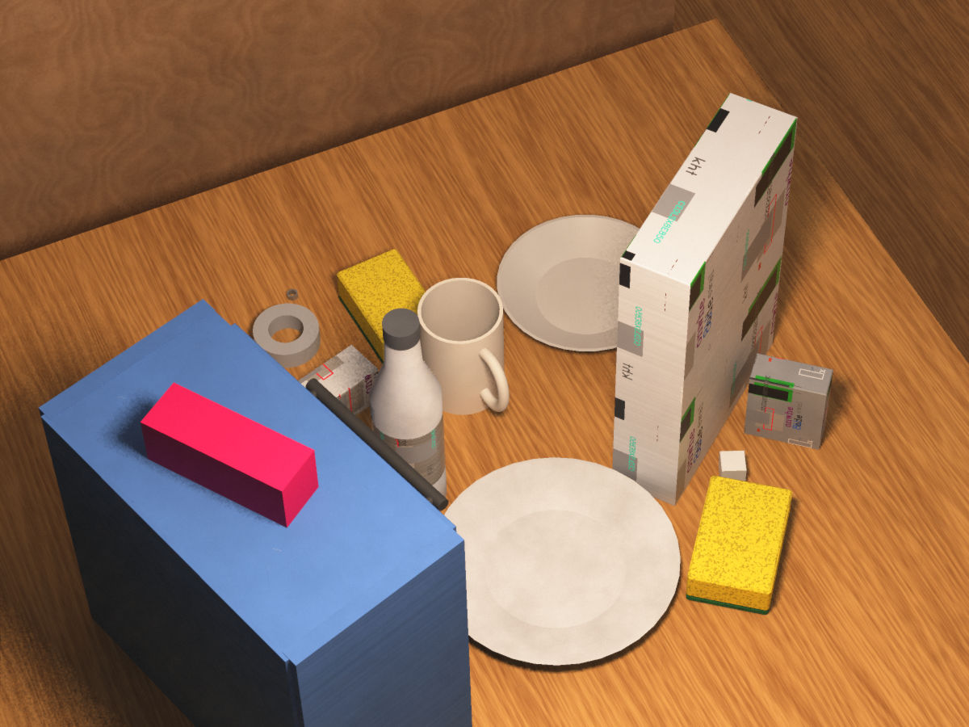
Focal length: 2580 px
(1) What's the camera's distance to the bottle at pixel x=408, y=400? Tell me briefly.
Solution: Roughly 6.9 ft.
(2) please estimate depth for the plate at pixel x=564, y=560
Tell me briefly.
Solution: Roughly 7.2 ft from the viewpoint.
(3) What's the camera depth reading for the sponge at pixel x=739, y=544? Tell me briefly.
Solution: Looks like 7.1 ft.
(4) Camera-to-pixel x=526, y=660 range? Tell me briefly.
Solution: Roughly 6.9 ft.
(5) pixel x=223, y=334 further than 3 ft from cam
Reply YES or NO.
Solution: YES.
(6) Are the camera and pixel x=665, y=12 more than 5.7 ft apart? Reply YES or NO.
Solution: YES.
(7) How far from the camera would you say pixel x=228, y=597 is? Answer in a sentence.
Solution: The depth is 6.1 ft.
